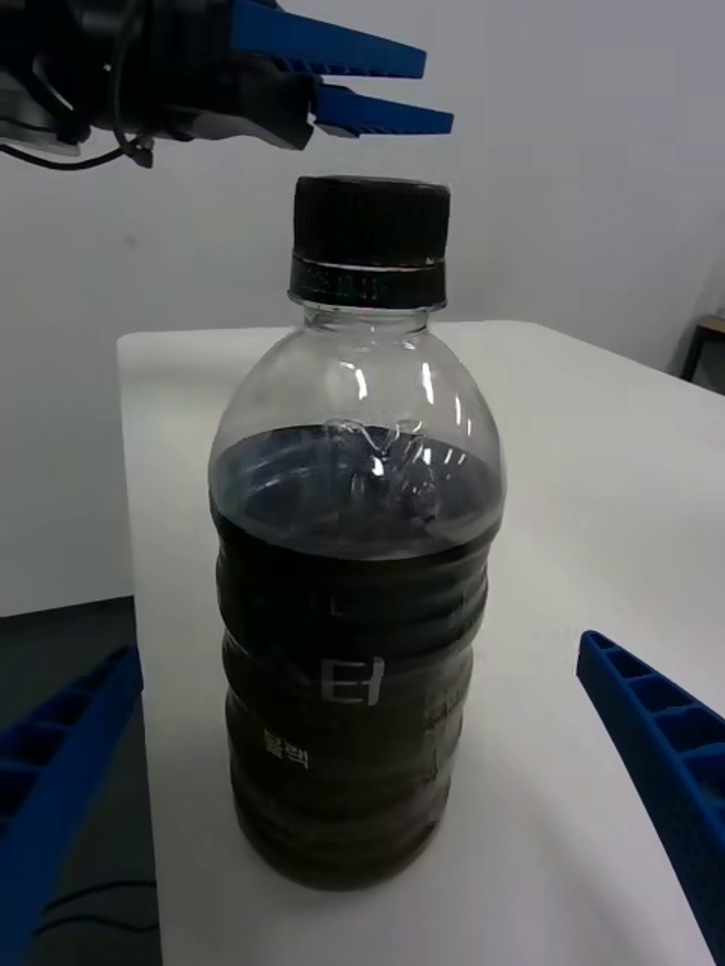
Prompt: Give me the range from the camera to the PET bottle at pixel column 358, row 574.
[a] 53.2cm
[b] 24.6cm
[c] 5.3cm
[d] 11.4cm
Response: d

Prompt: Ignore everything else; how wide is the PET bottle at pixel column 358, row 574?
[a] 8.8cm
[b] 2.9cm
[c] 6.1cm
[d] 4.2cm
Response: c

